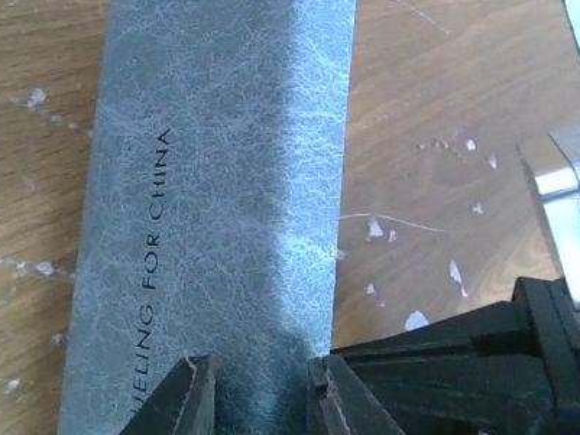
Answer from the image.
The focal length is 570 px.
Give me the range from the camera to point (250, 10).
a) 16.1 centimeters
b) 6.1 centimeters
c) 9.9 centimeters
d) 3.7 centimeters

c

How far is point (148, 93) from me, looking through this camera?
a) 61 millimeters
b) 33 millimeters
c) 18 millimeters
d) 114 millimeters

d

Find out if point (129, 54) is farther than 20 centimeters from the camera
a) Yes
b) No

b

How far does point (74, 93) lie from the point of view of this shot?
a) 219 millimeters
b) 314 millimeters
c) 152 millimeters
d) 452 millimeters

c

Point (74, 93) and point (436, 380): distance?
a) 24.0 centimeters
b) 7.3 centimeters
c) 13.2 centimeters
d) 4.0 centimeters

c

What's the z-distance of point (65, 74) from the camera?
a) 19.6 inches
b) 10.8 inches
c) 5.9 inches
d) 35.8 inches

c

